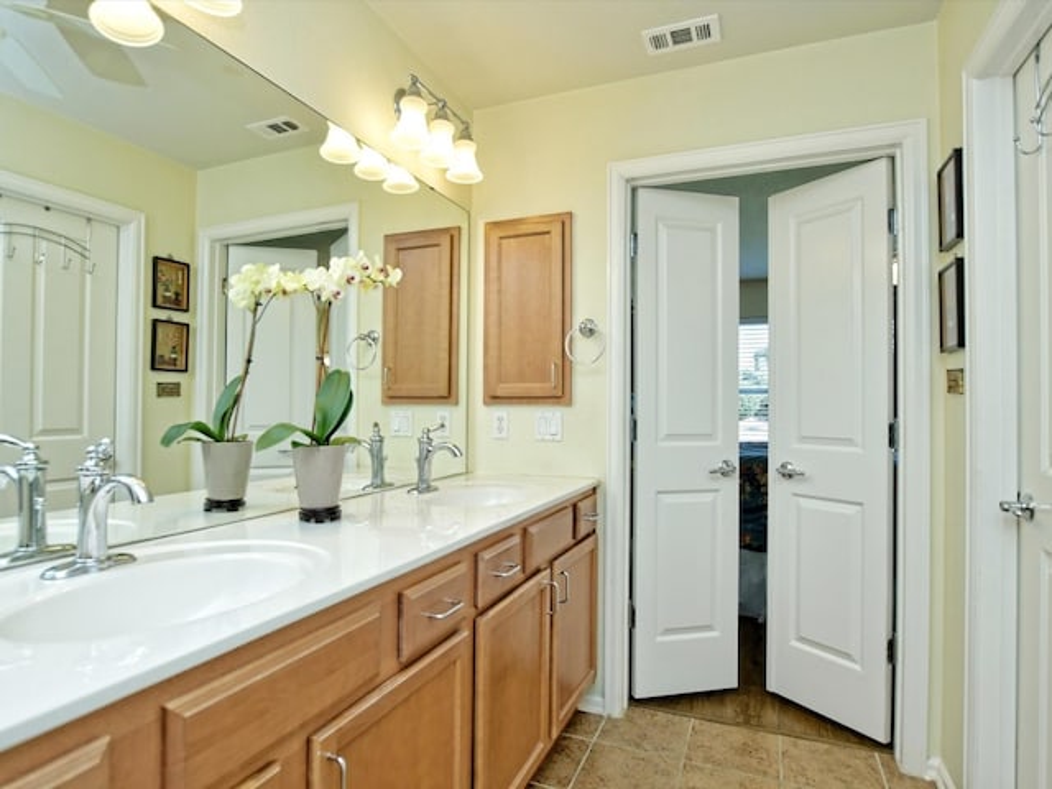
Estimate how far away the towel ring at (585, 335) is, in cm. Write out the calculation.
Endpoints: (585, 317), (585, 366)
Physical span ~ 19.1 cm
Span in pixels = 366 - 317 = 49 px
Focal length ~ 610 px
Distance from the camera = focal length * physical span / span in pixels = 610 * 19.1 / 49 = 237.8 cm
